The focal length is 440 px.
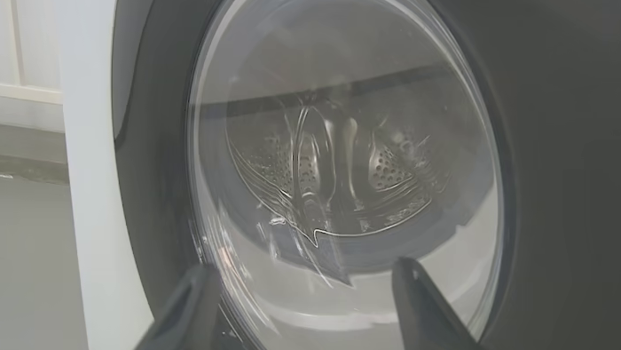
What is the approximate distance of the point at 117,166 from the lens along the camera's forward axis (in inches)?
17.71

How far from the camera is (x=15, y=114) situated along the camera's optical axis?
1503mm

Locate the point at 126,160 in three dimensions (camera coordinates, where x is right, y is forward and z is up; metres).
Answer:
(-0.183, 0.442, 0.013)

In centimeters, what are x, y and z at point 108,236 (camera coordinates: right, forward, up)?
(-23.3, 50.2, -7.2)

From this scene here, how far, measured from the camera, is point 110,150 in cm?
46.4

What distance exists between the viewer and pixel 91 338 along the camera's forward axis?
1.815 ft

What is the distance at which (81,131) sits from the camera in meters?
0.462

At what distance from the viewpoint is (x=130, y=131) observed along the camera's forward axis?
1.412 feet

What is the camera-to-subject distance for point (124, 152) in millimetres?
440

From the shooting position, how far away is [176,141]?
0.434 metres

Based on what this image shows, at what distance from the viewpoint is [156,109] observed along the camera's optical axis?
0.421 m

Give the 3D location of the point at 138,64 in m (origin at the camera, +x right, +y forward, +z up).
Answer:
(-0.154, 0.407, 0.098)
